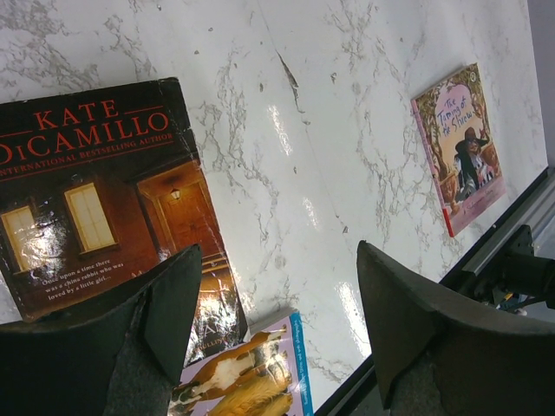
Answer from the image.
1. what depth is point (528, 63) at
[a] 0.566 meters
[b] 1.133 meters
[a] 0.566 meters
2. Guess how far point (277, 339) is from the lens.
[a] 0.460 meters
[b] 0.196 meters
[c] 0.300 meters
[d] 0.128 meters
[c] 0.300 meters
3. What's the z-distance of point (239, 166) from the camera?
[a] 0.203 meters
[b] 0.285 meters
[b] 0.285 meters
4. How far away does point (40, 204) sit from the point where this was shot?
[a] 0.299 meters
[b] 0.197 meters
[b] 0.197 meters
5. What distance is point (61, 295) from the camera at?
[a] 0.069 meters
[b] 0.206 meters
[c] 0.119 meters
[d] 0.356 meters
[b] 0.206 meters
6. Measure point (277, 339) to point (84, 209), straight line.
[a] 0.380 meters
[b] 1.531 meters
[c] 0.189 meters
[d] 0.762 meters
[c] 0.189 meters
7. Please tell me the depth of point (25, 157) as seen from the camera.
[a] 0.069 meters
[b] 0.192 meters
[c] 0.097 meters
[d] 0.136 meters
[b] 0.192 meters
